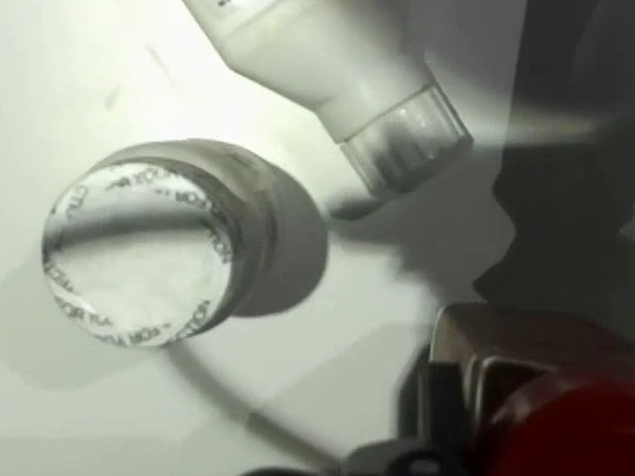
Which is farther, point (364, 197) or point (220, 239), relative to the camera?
point (364, 197)

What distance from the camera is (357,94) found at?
239 mm

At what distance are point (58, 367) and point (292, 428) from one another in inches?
2.93

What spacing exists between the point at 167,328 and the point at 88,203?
0.03 meters

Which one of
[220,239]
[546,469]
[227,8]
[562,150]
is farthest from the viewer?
[562,150]

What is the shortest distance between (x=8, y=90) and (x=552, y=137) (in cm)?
16.0

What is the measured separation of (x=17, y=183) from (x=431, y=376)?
0.559 feet

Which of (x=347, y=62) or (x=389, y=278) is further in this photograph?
(x=389, y=278)

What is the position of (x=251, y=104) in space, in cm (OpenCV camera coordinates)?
(-1.9, -3.9, 27.5)

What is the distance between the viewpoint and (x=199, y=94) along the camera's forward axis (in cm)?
27.5

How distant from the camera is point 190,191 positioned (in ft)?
0.64

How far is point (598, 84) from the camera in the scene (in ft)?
0.87

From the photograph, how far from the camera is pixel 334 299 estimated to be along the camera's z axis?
0.921 feet

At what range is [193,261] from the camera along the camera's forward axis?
196 millimetres

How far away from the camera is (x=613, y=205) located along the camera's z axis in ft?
0.89

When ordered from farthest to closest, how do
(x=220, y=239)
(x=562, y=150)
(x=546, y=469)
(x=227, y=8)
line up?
(x=562, y=150), (x=227, y=8), (x=220, y=239), (x=546, y=469)

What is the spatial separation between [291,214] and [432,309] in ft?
0.17

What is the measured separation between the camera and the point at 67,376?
0.29 m

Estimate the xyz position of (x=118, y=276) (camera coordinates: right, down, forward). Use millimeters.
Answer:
(-41, 8, 197)

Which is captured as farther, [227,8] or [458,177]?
[458,177]

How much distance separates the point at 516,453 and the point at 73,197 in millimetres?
108

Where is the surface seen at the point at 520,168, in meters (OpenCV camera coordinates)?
(0.062, -0.021, 0.272)

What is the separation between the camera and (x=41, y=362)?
0.951ft
